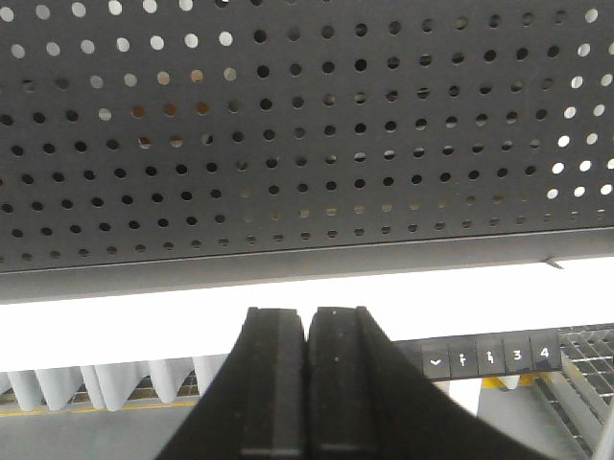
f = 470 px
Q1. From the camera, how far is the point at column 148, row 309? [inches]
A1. roughly 11.0 inches

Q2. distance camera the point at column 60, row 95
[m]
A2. roughly 0.231 metres

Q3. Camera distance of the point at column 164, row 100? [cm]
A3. roughly 23.5 centimetres

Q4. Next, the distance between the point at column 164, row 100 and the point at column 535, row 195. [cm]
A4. roughly 21.0 centimetres

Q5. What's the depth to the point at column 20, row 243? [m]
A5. roughly 0.269 metres

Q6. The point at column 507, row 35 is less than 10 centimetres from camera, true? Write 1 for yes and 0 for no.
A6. 0

